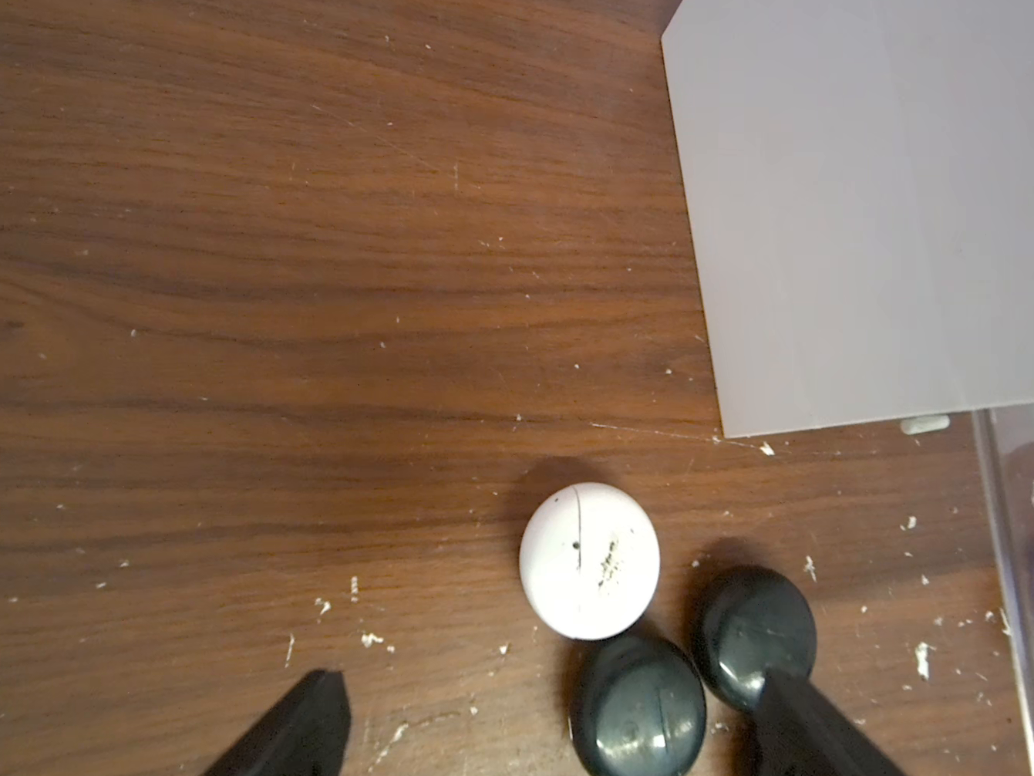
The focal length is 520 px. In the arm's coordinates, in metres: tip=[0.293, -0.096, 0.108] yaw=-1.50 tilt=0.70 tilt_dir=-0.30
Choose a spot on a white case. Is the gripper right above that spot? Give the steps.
White case: pixel (590, 561)
Going straight down, the gripper lands at: (471, 579)
Gap right in the image ≈ 0.036 m
Gap up in the image ≈ 0.007 m
Image right, in the arm's axes = (cos(yaw), sin(yaw)) = (cos(-1.50), sin(-1.50)) = (0.071, -0.997)
Image up, in the arm's axes = (-sin(yaw), cos(yaw)) = (0.997, 0.071)
Move = gap right × image right + gap up × image up = 0.036 × (0.071, -0.997) + 0.007 × (0.997, 0.071) = (0.010, -0.035) m
Target = tip + move = (0.293, -0.096) + (0.010, -0.035) = (0.303, -0.131) m
Distance to move = √(0.010² + (-0.035)²) = 0.036 m
Lined up (within 0.02 m)? 0.036 ≥ 0.02, so no
